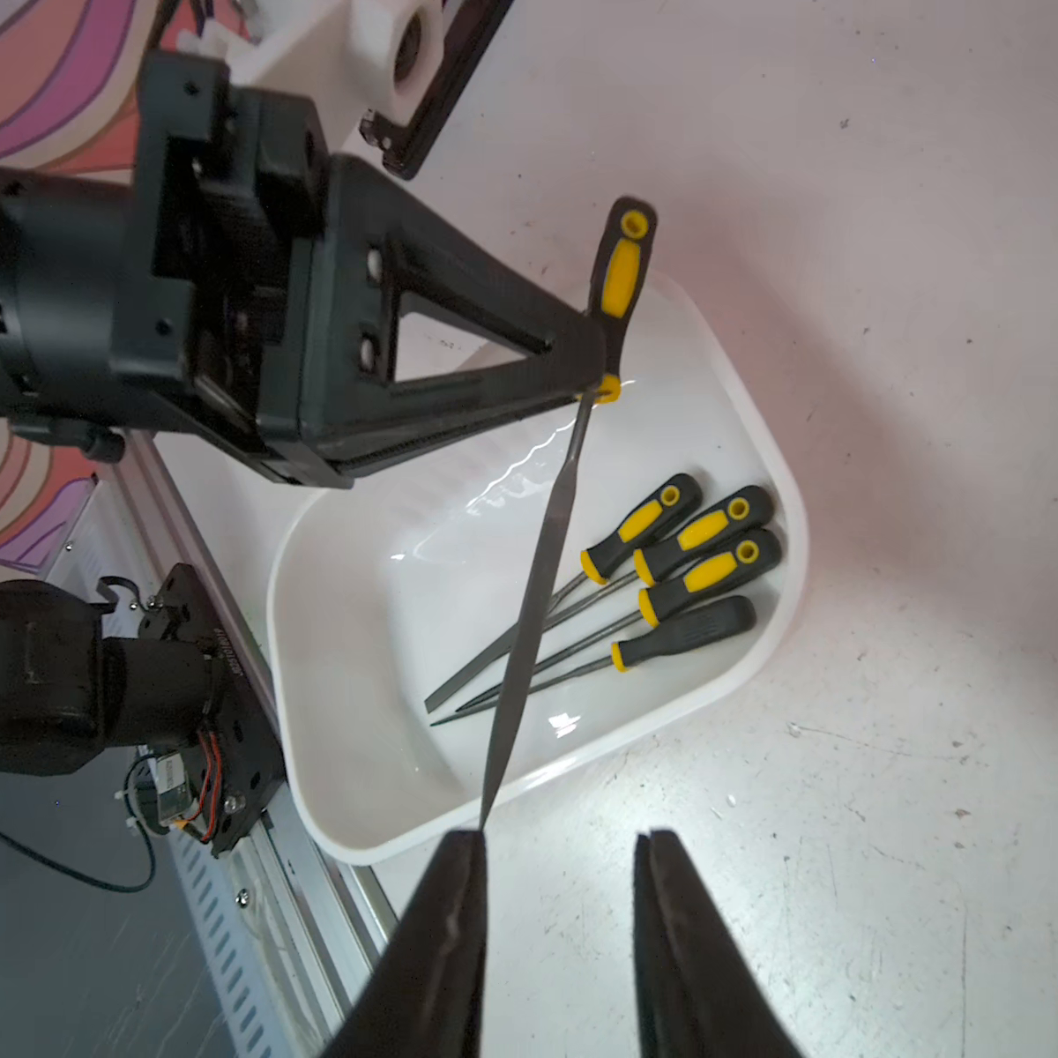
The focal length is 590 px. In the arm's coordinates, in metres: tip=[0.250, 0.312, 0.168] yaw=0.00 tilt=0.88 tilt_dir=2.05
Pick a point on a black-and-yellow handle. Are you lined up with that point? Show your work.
Black-and-yellow handle: pixel (748, 556)
Going straight down, the gripper lands at: (771, 780)
Gap right in the image ~ 0.000 m
Gap up in the image ~ 0.080 m
Image right, in the arm's axes = (cos(yaw), sin(yaw)) = (cos(0.00), sin(0.00)) = (1.000, 0.000)
Image up, in the arm's axes = (-sin(yaw), cos(yaw)) = (0.000, 1.000)
Move = gap right * image right + gap up * image up = 0.000 * (1.000, 0.000) + 0.080 * (0.000, 1.000) = (0.000, 0.080) m
Target = tip + move = (0.250, 0.312) + (0.000, 0.080) = (0.250, 0.392) m
Distance to move = sqrt(0.000**2 + 0.080**2) = 0.080 m
Lined up (within 0.02 m)? 0.080 >= 0.02, so no
